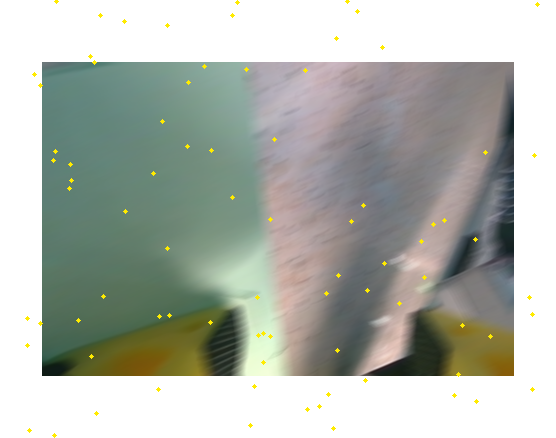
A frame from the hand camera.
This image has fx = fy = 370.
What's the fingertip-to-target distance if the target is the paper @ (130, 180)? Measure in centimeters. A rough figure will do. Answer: I estimate 6 cm.
